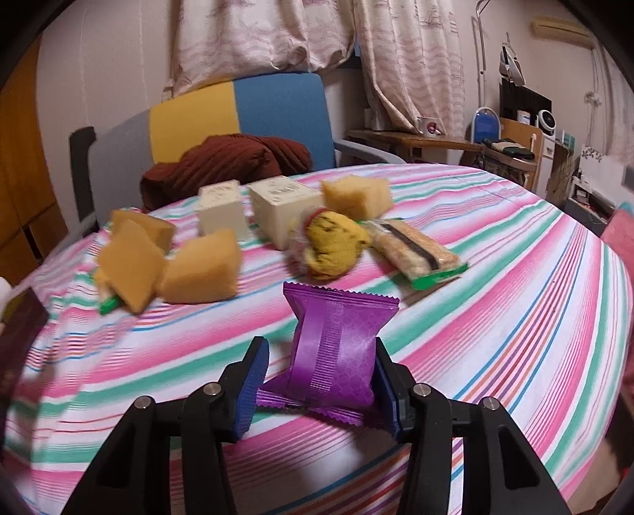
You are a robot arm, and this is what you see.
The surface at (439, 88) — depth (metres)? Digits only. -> 0.92
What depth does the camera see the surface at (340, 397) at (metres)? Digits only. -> 0.09
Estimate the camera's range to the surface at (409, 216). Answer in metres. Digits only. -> 0.28
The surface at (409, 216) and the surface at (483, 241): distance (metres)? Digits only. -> 0.10
